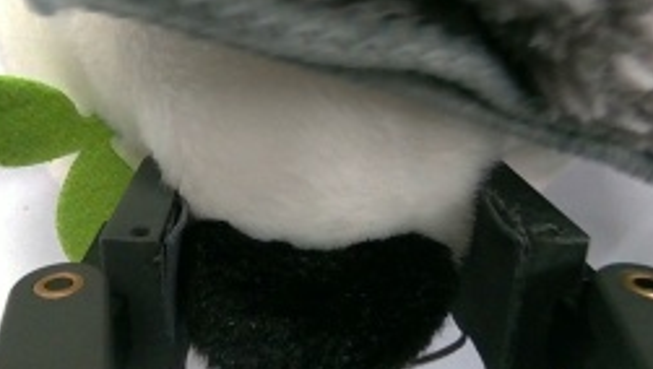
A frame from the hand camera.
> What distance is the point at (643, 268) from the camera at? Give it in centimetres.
about 7.7cm
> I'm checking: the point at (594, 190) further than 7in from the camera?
yes
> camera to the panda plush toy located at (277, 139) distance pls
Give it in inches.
about 3.0in
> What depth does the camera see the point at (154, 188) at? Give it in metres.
about 0.084m
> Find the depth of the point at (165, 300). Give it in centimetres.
about 7.4cm
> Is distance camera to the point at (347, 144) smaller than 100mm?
yes
